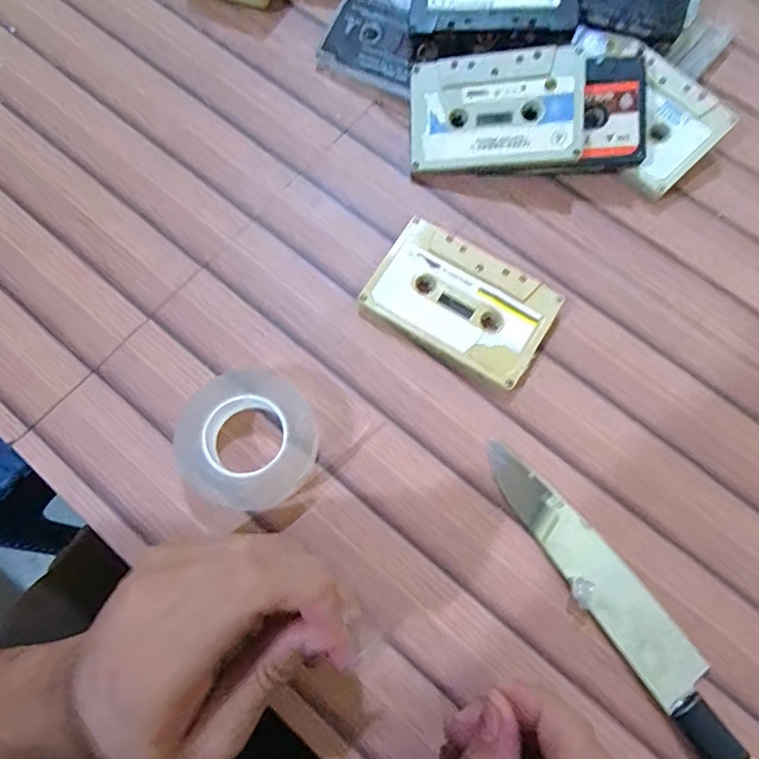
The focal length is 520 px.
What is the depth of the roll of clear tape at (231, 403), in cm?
26.7
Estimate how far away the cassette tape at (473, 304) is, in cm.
29.6
